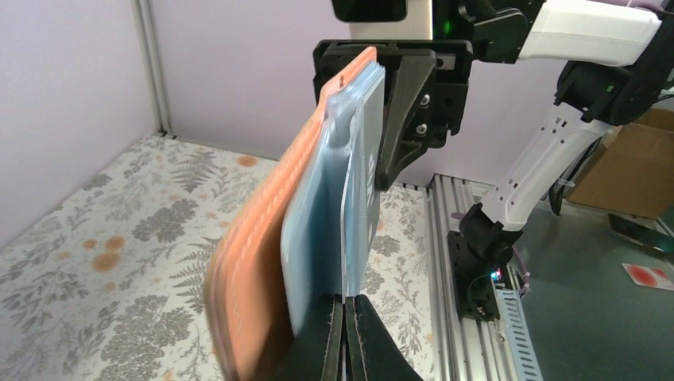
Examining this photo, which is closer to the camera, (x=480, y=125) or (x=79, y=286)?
(x=79, y=286)

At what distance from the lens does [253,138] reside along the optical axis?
909 millimetres

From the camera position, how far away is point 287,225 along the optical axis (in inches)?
3.12

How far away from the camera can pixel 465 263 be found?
2.018 feet

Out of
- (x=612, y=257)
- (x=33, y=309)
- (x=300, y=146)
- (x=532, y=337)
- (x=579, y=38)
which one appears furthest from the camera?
(x=612, y=257)

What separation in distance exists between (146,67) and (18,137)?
33.8cm

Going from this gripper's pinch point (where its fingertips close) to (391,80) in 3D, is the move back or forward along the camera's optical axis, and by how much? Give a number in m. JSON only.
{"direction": "forward", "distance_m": 0.113}

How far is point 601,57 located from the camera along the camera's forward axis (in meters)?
0.362

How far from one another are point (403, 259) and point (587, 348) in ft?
1.072

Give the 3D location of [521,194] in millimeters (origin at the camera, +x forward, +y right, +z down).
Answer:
(503, 270, 7)

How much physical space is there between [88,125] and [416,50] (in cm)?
71.6

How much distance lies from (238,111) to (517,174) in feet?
2.149

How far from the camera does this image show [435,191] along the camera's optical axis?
0.850m

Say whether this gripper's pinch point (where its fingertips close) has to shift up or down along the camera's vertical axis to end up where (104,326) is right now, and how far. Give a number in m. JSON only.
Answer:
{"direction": "down", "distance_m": 0.159}

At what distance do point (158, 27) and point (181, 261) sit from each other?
0.540m

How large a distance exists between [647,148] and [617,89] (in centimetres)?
52.5

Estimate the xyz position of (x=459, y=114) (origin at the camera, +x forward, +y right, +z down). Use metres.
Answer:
(0.229, 0.080, -0.050)

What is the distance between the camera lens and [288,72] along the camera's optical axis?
0.791 metres

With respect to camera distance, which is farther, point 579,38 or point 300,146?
point 579,38

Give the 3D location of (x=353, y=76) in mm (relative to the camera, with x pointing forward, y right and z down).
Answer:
(140, 6, -46)

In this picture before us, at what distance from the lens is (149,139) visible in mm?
842

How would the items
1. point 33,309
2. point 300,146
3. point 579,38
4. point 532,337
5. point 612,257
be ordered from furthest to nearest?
point 612,257
point 532,337
point 33,309
point 579,38
point 300,146

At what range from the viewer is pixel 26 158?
1.846ft

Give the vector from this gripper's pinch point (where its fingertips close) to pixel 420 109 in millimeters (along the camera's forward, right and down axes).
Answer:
(111, 48, -83)

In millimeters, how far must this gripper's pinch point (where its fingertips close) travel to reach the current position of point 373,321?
22

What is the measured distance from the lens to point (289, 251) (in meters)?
0.078

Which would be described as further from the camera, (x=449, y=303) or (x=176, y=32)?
(x=176, y=32)
